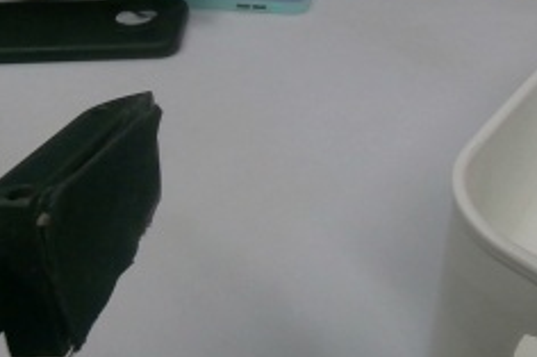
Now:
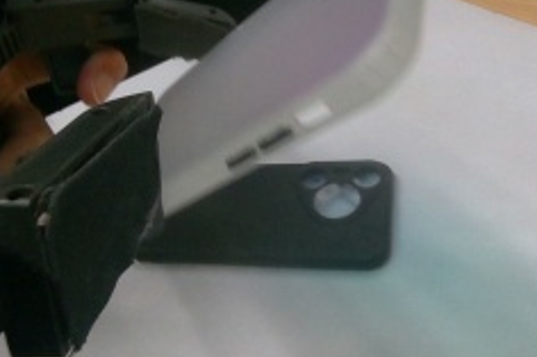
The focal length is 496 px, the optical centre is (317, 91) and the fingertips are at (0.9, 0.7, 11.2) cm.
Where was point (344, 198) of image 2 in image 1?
[141, 15]
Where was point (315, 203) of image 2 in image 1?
[116, 18]
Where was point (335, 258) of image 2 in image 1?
[129, 45]
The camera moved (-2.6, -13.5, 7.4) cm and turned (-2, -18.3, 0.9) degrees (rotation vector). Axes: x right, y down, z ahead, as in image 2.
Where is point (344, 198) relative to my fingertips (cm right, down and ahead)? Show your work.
Same point in image 1: (141, 15)
Lens distortion: small
With the camera's turn undone = (141, 15) rotated by (2, 18.3, -0.9) degrees = (305, 3)
Shift in y = 3 - 198 = -195 px
Pixels from centre = 3 - 91 = -88 px
Depth = (focal length · move down - pixels from centre · move ahead) / shift = (496 · (-13.5) - (-88) · 7.4) / (-195) = (-6696 - (-651.2)) / (-195) = -6044.8 / (-195) = 31.0 cm
Right of the camera = (x - centre x) · depth / focal length = (344 - 317) · 31.0 / 496 = 1.7 cm
Down from the camera = (y - centre y) · depth / focal length = (198 - 91) · 31.0 / 496 = 6.7 cm
Offset = (right, down, depth) - fingertips = (1.7, 6.7, 31.0) - (0.9, 0.7, 11.2) = (0.8, 6.0, 19.8) cm
Is that point where the fingertips would close? no
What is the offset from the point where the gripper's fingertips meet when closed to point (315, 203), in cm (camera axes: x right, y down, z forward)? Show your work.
Same point in image 1: (116, 18)
Lens distortion: small
With the camera's turn undone = (116, 18) rotated by (2, 18.3, -0.9) degrees = (283, 8)
Shift in y = 8 - 203 = -195 px
Pixels from centre = 8 - 91 = -83 px
Depth = (focal length · move down - pixels from centre · move ahead) / shift = (496 · (-13.5) - (-83) · 7.4) / (-195) = (-6696 - (-614.2)) / (-195) = -6081.8 / (-195) = 31.2 cm
Right of the camera = (x - centre x) · depth / focal length = (315 - 317) · 31.2 / 496 = -0.1 cm
Down from the camera = (y - centre y) · depth / focal length = (203 - 91) · 31.2 / 496 = 7.0 cm
Offset = (right, down, depth) - fingertips = (-0.1, 7.0, 31.2) - (0.9, 0.7, 11.2) = (-1.0, 6.3, 20.0) cm
Is that point where the fingertips would close? no
